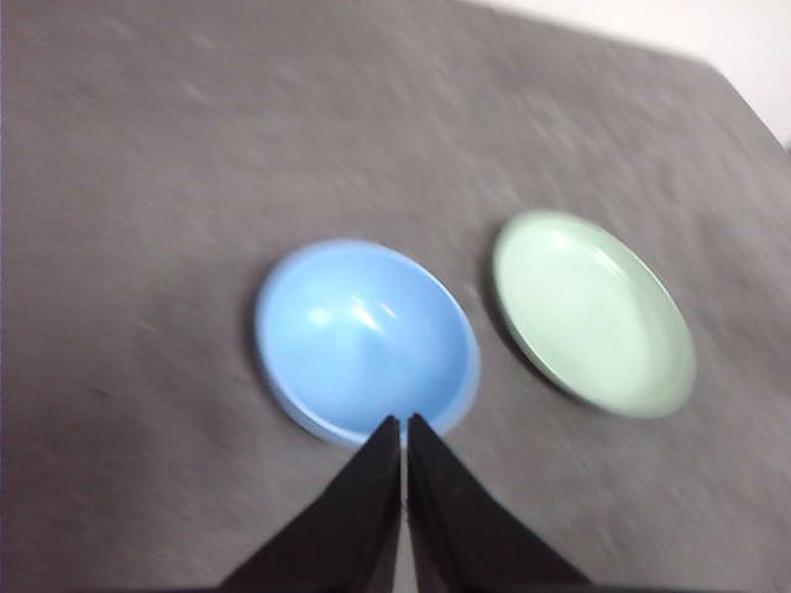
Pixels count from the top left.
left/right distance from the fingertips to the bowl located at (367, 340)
26 millimeters to the left
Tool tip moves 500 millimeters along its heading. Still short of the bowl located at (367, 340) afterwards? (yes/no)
No
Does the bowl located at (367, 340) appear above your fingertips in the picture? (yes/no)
Yes
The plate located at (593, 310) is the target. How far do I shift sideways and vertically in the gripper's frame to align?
171 millimeters to the right, 120 millimeters down
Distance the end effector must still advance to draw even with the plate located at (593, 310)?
Roughly 371 millimeters
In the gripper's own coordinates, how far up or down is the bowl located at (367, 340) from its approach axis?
90 millimeters down
